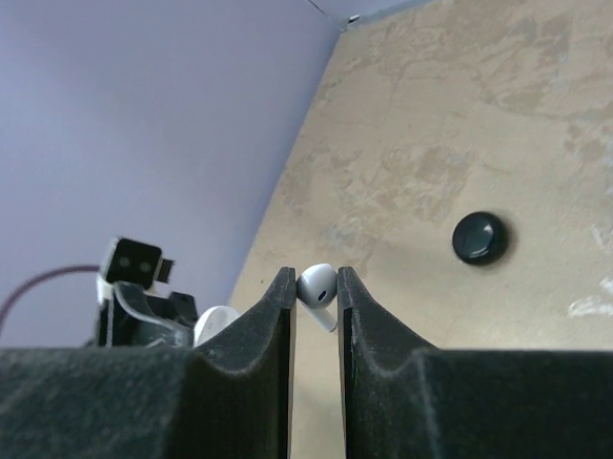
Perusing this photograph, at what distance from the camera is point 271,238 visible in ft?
2.242

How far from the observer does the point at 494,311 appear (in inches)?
13.06

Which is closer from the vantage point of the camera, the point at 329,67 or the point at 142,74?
the point at 142,74

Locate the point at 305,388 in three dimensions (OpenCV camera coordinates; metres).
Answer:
(-0.001, 0.189, 0.490)

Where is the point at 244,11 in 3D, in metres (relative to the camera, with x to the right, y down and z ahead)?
(-0.104, -0.369, 0.698)

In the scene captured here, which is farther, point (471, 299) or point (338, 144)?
point (338, 144)

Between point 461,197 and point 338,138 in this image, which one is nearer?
point 461,197

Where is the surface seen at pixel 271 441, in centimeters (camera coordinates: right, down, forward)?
(-0.6, 3.9, 7.5)

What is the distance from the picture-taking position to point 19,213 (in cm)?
60.1

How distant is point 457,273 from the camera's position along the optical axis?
372 mm

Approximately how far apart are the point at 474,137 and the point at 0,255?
65.0 centimetres

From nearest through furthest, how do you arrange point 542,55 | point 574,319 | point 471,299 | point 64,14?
point 574,319, point 471,299, point 542,55, point 64,14

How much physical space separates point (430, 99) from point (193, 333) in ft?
1.262

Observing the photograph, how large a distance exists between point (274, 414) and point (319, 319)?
7.6 centimetres

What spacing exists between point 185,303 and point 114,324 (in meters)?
0.061

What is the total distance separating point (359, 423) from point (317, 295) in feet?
0.225

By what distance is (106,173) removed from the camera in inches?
25.36

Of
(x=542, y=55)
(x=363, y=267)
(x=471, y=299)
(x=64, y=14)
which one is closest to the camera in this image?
(x=471, y=299)

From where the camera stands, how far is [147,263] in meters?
0.369

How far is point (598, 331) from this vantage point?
0.877 feet

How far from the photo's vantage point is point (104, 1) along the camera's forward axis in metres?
0.604

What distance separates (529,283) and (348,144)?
34.3 cm

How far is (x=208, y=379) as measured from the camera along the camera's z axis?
44 millimetres
